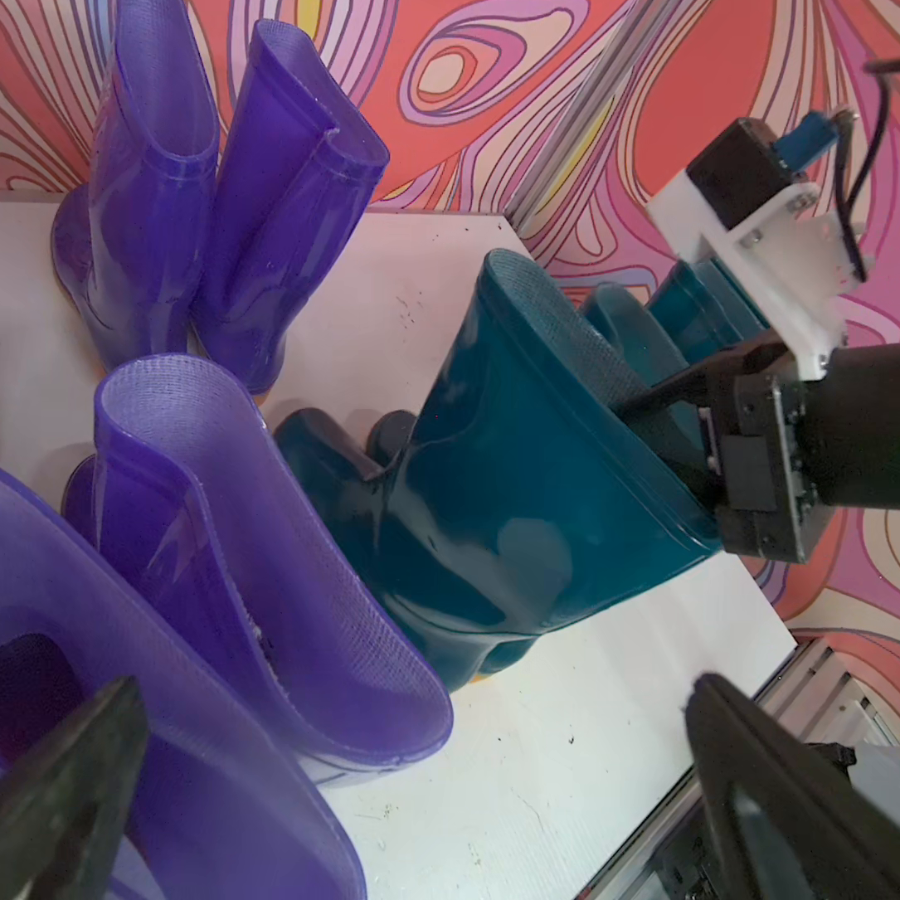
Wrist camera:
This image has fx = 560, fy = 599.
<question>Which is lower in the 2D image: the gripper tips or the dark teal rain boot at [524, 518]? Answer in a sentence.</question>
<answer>The gripper tips are lower in the 2D image.</answer>
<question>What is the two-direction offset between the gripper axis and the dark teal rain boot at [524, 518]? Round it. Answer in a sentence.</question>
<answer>Go 5 cm to the right and 9 cm down.</answer>
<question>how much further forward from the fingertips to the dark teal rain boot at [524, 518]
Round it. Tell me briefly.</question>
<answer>Still 16 cm.</answer>
